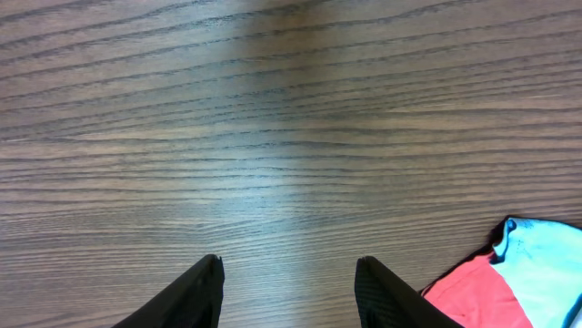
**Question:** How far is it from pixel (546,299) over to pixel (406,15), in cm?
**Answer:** 26 cm

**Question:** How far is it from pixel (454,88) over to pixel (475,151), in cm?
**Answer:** 5 cm

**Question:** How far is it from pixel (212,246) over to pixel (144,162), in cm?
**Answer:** 8 cm

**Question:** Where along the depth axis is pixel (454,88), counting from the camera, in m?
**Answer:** 0.16 m

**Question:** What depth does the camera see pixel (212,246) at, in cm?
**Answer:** 21 cm

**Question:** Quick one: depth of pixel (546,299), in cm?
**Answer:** 24 cm

